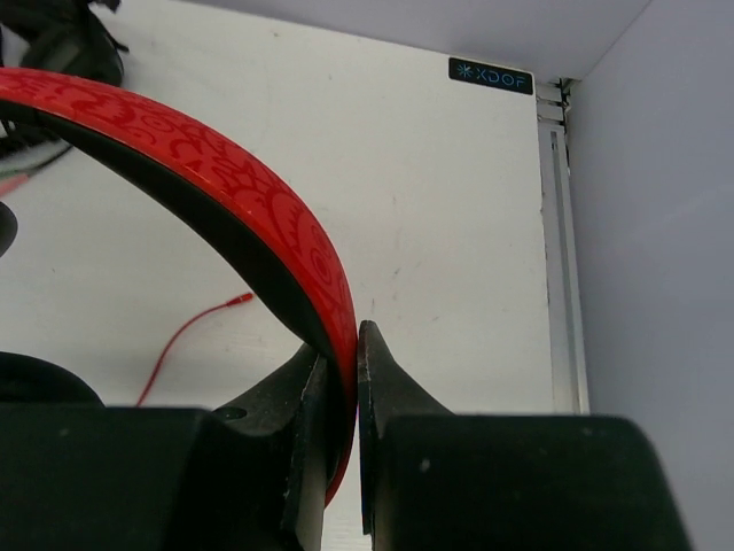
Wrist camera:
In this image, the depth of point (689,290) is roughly thirty-nine centimetres.
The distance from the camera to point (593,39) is fifty-two centimetres.
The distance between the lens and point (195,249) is forty-three centimetres.
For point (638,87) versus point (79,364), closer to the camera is point (79,364).
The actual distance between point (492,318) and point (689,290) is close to seventeen centimetres.
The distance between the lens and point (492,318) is forty-six centimetres.
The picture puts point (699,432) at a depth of thirty-six centimetres.
